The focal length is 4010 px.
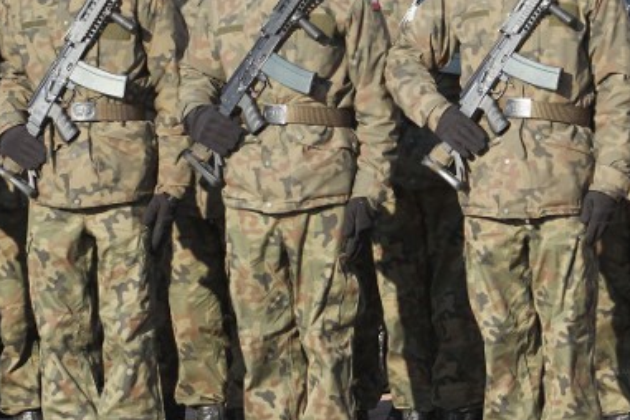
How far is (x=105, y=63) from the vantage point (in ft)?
46.8

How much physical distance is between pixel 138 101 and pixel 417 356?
64.8 inches

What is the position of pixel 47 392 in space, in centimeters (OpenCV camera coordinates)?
(-95, 65, 1422)

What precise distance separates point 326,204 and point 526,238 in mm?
721

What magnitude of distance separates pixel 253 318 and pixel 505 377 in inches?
36.6

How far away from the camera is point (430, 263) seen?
50.6ft

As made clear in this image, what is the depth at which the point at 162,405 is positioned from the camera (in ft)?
46.4

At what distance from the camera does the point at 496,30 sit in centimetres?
1381

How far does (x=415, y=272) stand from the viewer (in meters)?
15.4

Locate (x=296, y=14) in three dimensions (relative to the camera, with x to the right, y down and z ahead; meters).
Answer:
(-0.06, -0.68, 13.99)

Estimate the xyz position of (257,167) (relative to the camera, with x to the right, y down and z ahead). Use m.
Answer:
(-0.20, -0.15, 13.93)

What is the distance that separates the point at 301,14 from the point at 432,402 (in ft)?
5.94

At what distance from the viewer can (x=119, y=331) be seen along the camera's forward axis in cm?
1403

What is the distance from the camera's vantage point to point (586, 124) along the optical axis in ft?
45.2

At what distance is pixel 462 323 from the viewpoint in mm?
15110

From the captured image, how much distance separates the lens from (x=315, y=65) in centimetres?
1399

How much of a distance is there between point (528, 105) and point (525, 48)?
0.20 meters

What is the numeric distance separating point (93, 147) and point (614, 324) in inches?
82.8
